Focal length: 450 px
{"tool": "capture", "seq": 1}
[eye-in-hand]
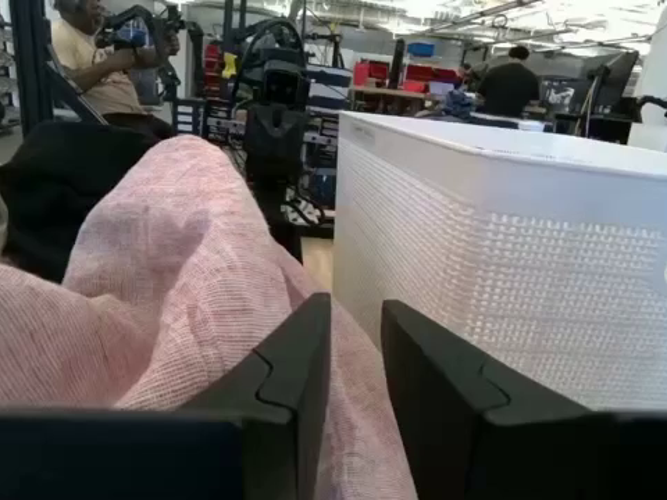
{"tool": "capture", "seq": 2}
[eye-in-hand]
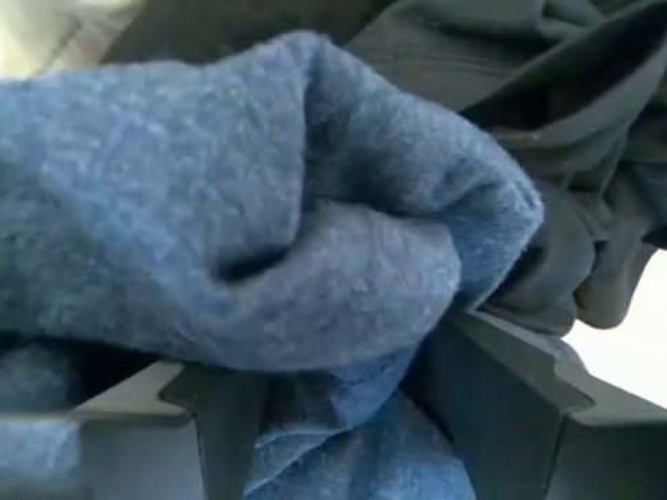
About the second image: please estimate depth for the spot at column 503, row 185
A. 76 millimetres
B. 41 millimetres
A
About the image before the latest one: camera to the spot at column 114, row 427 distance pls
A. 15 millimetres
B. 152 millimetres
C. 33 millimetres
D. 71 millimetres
C
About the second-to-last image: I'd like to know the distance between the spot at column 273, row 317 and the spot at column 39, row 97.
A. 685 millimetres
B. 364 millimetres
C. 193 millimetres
A
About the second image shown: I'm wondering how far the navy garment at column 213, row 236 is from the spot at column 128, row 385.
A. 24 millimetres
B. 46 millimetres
A
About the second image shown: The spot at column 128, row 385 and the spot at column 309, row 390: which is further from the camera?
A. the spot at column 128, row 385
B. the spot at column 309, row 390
B
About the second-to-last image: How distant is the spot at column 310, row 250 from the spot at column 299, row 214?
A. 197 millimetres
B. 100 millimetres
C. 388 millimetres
B
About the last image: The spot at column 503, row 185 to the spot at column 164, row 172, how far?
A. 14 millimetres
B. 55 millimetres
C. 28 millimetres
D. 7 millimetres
B
